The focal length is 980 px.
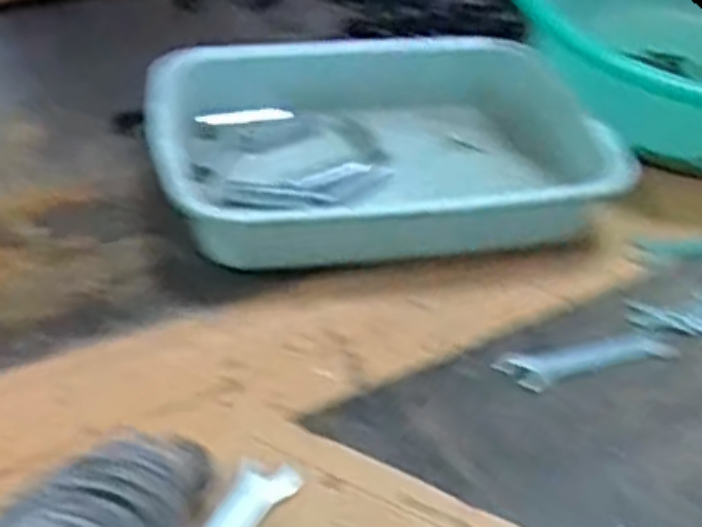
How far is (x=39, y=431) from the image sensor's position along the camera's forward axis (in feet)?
1.757

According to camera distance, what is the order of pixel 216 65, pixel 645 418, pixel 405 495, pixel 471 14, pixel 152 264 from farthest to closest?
pixel 471 14 → pixel 216 65 → pixel 152 264 → pixel 645 418 → pixel 405 495

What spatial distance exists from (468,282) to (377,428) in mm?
148

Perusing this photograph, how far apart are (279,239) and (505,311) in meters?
0.155

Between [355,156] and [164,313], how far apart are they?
22.6 cm

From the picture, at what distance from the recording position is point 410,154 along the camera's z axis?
78.3 centimetres

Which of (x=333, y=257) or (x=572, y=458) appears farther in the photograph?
(x=333, y=257)

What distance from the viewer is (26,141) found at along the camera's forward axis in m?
0.796

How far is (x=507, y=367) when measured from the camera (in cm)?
59.9

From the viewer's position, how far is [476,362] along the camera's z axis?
1.971 feet

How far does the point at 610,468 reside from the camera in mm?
542

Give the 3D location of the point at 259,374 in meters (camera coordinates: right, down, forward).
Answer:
(-0.055, 0.066, 0.589)

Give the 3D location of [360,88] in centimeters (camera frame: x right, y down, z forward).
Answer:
(0.8, -14.2, 79.6)

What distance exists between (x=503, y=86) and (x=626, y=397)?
0.305 meters

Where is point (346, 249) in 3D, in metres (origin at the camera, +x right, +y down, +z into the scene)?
(-0.003, -0.009, 0.648)

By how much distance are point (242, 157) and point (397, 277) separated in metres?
0.175

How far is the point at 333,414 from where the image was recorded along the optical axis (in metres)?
0.555

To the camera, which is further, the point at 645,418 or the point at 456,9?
the point at 456,9

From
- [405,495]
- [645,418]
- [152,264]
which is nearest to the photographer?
[405,495]

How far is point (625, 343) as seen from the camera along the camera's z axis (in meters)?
0.622

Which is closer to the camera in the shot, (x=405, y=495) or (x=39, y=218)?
(x=405, y=495)

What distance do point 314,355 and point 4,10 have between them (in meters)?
0.561

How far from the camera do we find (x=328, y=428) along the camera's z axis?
21.52 inches
